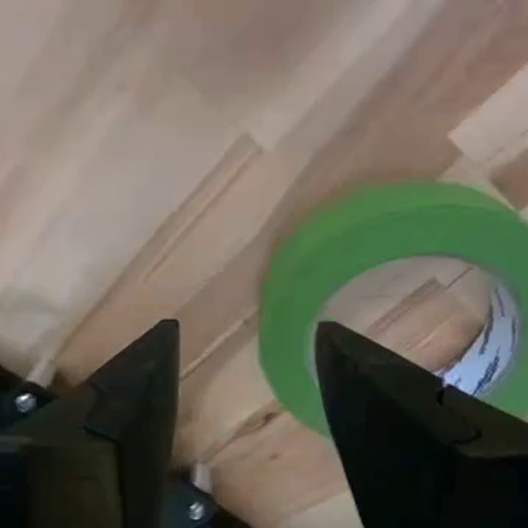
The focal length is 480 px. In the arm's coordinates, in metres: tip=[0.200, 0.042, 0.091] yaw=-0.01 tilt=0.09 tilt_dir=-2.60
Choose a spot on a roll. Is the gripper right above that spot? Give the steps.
Roll: at (421, 310)
Where the gripper would land: (246, 220)
Gap right in the image ≈ 0.080 m
Gap up in the image ≈ -0.041 m
Image right, in the arm's axes = (cos(yaw), sin(yaw)) = (cos(-0.01), sin(-0.01)) = (1.000, -0.010)
Image up, in the arm's axes = (-sin(yaw), cos(yaw)) = (0.010, 1.000)
Move = gap right · image right + gap up · image up = 0.080 · (1.000, -0.010) + (-0.041) · (0.010, 1.000) = (0.080, -0.042) m
New position = tip + move = (0.200, 0.042) + (0.080, -0.042) = (0.280, 0.000) m
Distance to move = √(0.080² + (-0.042)²) = 0.090 m
Lined up (within 0.02 m)? 0.090 ≥ 0.02, so no
